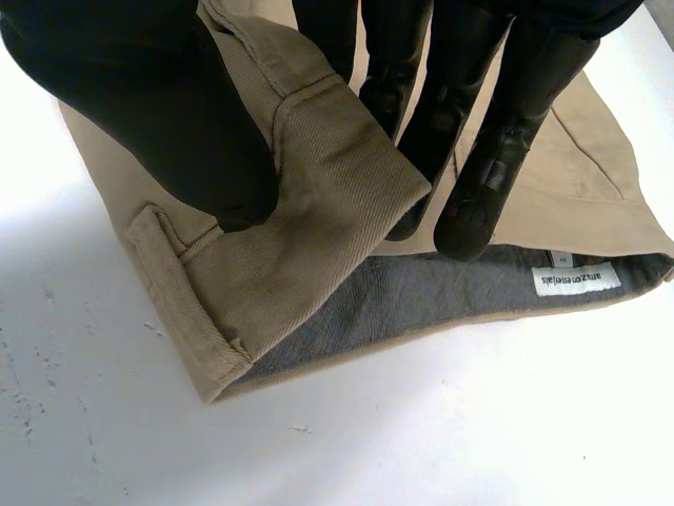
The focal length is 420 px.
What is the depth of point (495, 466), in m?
0.186
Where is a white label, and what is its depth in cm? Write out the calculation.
Position in the image: (588, 278)
Endpoints: (575, 268), (577, 294)
Apparent span = sqrt((577 - 575)**2 + (294 - 268)**2) = 26 px
Real span ~ 1.6 cm
Distance = focal length * real span / apparent span = 420 * 1.6 / 26 = 25.8 cm
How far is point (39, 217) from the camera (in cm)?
14.6
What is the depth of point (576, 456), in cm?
21.1
